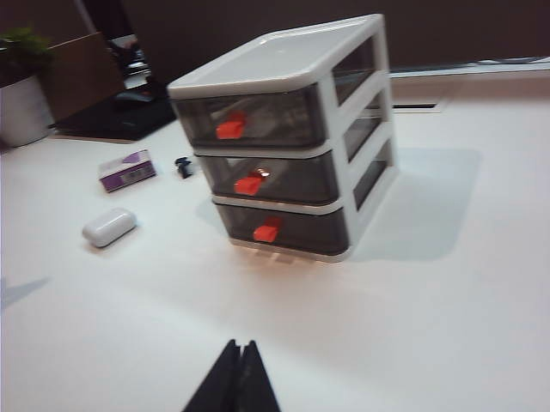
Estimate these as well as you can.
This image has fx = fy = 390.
Looking at the drawer, how wide is it? Round it. Spell it out. Four centimetres.
